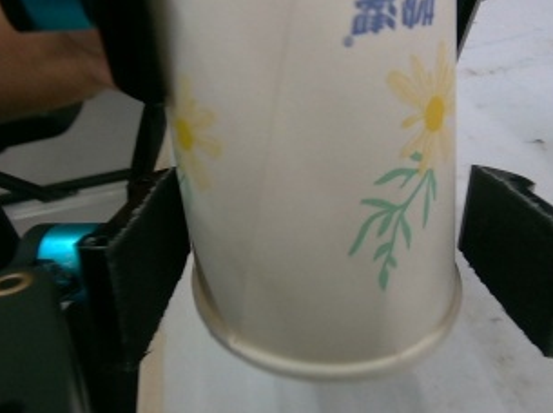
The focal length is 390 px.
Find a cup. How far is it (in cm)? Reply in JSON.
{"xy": [310, 76], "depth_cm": 7.7}
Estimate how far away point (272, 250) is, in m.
0.081
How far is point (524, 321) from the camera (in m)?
0.091
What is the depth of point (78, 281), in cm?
7.7
